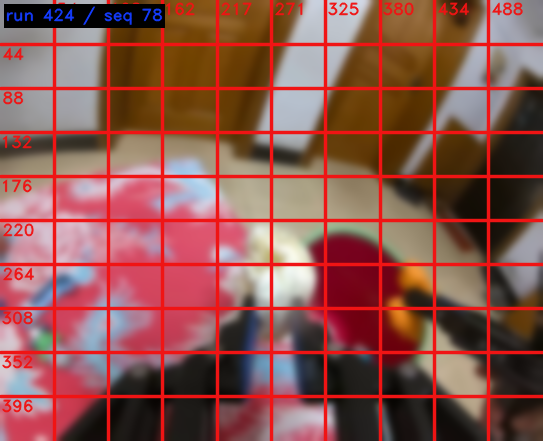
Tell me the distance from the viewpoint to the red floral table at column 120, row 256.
Its depth is about 21.6 cm.
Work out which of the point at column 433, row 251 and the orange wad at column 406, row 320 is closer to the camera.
The orange wad at column 406, row 320, it seems.
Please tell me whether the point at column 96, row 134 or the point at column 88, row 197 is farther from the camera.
the point at column 96, row 134
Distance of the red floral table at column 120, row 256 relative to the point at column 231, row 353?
I'd say 19.8 cm.
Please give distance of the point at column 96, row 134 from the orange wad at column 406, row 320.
Estimated: 162.1 cm.
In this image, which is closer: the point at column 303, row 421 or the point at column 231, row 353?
I'd say the point at column 231, row 353.
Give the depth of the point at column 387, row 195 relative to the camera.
Close to 187.9 cm.
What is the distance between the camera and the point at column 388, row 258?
Depth: 38.6 cm.
